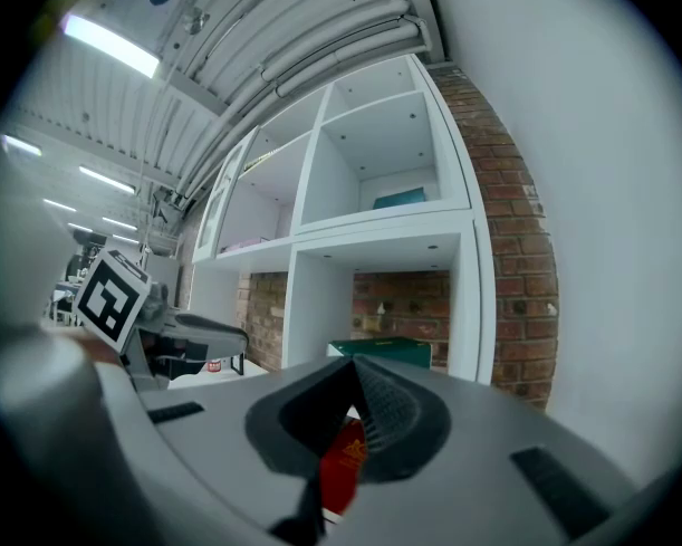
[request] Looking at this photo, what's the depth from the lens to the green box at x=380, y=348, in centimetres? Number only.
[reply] 24.1
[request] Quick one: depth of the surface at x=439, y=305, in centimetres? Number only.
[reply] 42.9
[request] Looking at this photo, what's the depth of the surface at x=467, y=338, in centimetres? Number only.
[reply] 14.4
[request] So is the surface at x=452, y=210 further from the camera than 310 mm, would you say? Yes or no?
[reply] No.
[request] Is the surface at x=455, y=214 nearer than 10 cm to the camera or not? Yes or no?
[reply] No.
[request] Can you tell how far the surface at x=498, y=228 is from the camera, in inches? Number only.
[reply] 14.6
